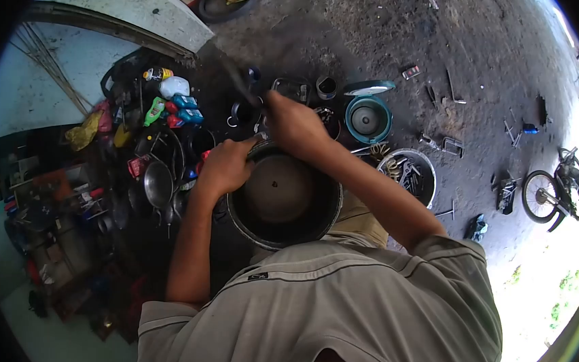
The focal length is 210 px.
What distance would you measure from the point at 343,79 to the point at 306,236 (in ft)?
3.655

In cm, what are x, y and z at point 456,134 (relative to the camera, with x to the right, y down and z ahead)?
(121.2, -35.6, 113.0)

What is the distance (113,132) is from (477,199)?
3.201 meters

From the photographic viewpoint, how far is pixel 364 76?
117.6 centimetres

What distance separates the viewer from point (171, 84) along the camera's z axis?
3.799 ft

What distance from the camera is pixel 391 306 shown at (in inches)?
6.83

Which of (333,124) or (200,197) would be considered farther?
(333,124)

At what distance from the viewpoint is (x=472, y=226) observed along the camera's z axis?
3.915ft

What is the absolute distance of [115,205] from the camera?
154.9 centimetres

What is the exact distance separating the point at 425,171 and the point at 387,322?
132.2 cm

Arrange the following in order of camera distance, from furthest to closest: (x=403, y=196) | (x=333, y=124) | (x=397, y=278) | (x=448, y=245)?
(x=333, y=124) > (x=403, y=196) > (x=448, y=245) > (x=397, y=278)

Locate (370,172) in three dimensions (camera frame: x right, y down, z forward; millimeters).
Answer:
(134, -14, 328)

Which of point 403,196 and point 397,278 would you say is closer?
point 397,278

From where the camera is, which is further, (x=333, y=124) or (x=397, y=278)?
(x=333, y=124)

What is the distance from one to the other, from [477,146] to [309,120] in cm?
160.1

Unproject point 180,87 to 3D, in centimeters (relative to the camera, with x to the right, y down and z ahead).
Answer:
(-79.3, -68.8, 126.4)

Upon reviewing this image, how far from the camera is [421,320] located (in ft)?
0.478

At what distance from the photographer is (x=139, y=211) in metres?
1.568

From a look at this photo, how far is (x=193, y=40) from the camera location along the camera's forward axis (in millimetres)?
1117

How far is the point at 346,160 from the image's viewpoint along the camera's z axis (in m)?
0.331

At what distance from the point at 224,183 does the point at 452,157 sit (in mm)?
1528

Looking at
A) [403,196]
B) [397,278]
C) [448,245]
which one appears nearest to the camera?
[397,278]

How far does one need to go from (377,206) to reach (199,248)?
0.324m
